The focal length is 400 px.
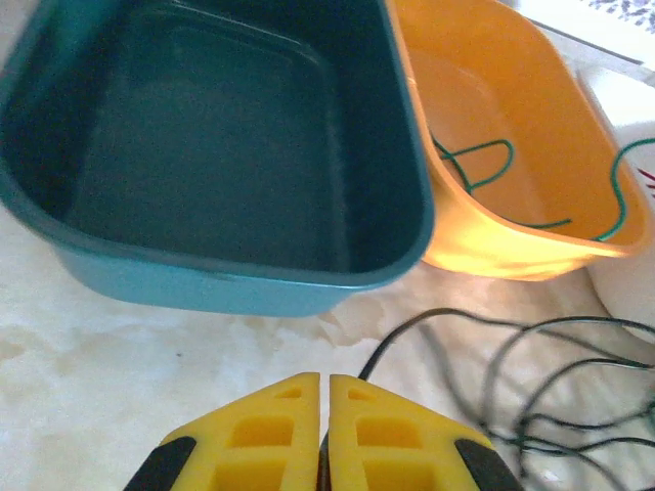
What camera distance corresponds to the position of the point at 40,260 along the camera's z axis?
0.549ft

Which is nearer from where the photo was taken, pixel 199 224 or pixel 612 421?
pixel 199 224

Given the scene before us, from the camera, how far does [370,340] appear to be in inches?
8.11

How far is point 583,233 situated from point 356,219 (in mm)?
167

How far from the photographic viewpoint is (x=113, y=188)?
192 mm

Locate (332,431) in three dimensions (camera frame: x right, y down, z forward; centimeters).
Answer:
(0.2, 3.0, 6.6)

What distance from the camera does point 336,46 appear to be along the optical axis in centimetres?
28.7

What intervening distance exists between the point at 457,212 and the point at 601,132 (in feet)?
0.547

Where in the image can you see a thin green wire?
[481,165]

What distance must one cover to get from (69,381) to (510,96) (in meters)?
0.372

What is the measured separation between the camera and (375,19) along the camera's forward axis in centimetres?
24.9

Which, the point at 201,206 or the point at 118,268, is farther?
the point at 201,206

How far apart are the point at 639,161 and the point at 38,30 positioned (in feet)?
1.614

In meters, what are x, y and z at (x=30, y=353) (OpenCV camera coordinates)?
(-0.110, 0.039, 0.150)

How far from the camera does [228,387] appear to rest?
17.0 cm

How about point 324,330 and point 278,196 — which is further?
point 278,196

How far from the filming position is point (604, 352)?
0.868ft

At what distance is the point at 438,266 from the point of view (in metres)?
0.238

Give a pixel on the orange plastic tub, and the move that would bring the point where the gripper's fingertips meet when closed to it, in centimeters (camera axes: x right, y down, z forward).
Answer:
[481,240], offset (8.0, -3.8, 10.7)
